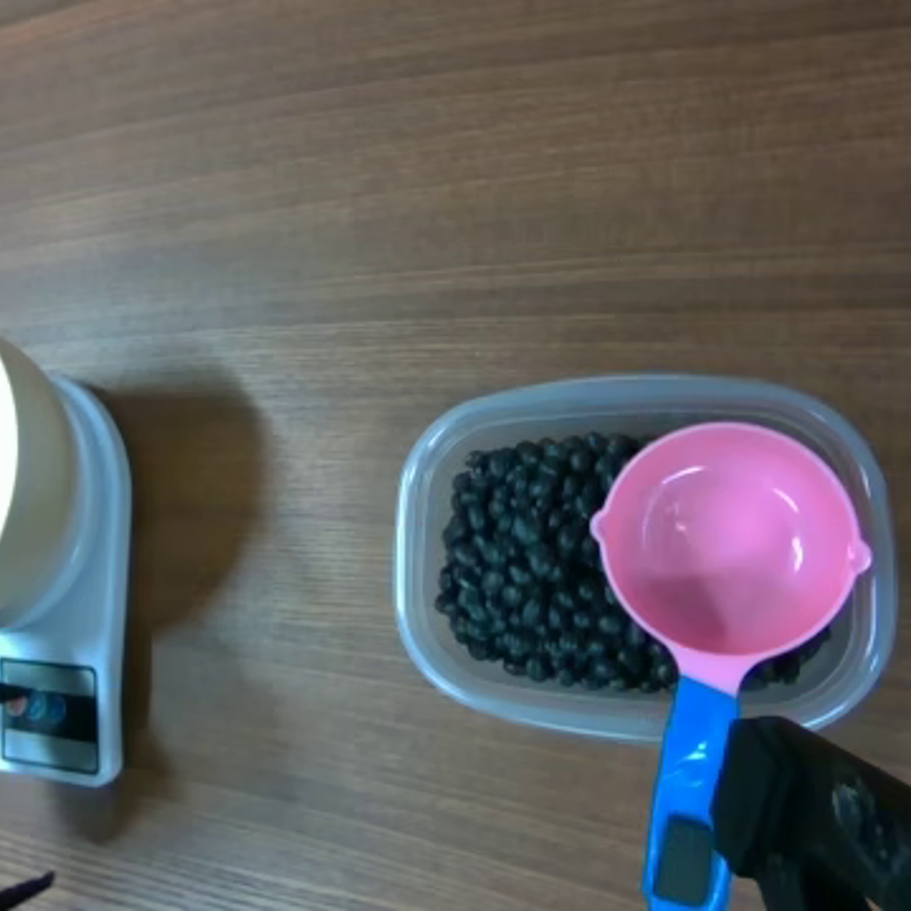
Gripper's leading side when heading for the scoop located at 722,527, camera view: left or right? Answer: Right.
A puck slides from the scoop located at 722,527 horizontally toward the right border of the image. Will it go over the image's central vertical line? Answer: No.
